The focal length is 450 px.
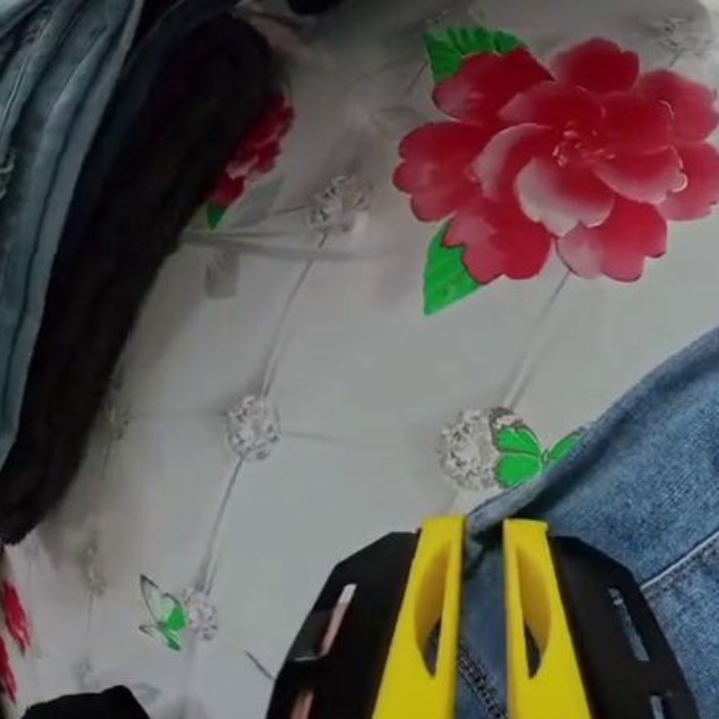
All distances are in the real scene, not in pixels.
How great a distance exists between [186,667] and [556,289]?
282 mm

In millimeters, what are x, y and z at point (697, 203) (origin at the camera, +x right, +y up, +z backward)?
(123, 73, -144)

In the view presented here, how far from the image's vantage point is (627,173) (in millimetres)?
159

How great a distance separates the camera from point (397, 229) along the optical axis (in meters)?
0.198

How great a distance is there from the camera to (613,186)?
0.526 ft

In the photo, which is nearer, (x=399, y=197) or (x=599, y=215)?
(x=599, y=215)

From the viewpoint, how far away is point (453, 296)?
181 millimetres

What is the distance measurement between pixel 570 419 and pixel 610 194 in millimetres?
94

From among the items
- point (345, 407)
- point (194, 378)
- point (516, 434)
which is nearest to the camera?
point (516, 434)

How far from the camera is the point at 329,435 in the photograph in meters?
0.196

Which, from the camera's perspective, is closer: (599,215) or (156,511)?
(599,215)

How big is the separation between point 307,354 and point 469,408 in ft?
0.256

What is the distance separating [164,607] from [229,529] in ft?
0.265

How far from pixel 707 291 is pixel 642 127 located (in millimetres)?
78

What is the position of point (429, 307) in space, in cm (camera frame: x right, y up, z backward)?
(2.7, 2.2, -18.5)

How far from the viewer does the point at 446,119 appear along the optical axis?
19.9 centimetres

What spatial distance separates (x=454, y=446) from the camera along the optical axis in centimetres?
17.0

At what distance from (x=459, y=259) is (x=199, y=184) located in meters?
0.160

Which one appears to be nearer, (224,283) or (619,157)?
(619,157)

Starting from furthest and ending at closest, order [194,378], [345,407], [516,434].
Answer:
1. [194,378]
2. [345,407]
3. [516,434]

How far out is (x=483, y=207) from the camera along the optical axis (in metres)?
0.183

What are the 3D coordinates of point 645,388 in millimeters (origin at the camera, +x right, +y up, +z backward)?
(101, -5, -141)

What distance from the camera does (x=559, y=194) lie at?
16.9 centimetres
